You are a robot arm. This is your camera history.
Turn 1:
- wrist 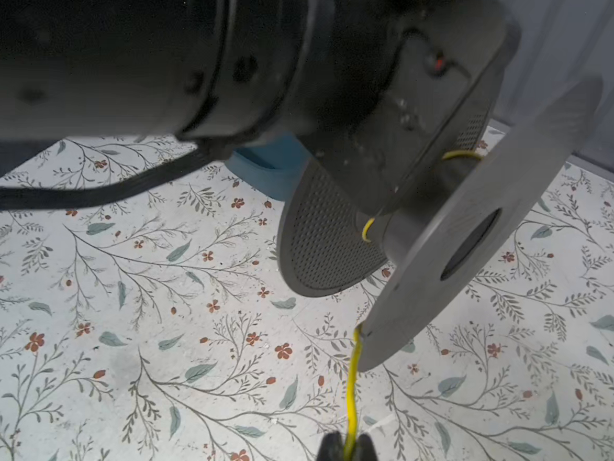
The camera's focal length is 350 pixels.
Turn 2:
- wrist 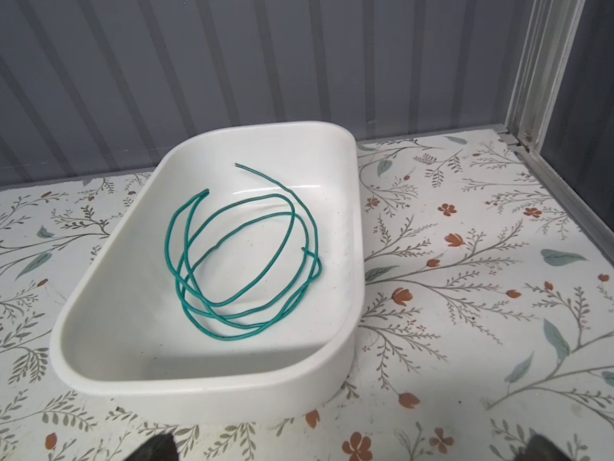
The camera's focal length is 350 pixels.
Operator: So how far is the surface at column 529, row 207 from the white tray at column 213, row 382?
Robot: 296 mm
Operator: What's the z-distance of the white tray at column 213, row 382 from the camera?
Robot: 155 mm
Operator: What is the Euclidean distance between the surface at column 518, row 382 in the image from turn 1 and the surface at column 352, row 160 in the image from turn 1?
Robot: 320 mm
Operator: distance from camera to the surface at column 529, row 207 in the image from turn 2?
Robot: 301 mm
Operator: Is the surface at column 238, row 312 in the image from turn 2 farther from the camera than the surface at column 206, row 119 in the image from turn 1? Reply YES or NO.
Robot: YES
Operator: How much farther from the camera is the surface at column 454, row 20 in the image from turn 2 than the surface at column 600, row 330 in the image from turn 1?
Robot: 53 mm
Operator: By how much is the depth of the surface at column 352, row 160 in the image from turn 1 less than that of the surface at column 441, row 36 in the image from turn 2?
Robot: 279 mm
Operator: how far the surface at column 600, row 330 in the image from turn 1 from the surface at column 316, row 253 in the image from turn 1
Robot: 337 mm
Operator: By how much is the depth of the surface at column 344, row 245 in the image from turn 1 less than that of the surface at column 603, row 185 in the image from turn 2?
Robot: 97 mm
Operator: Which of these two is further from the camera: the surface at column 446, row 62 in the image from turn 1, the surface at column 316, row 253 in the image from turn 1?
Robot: the surface at column 316, row 253 in the image from turn 1
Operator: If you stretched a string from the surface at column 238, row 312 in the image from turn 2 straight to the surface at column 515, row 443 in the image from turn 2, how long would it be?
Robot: 192 mm
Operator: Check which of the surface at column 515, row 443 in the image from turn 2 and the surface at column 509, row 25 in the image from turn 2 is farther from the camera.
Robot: the surface at column 509, row 25 in the image from turn 2
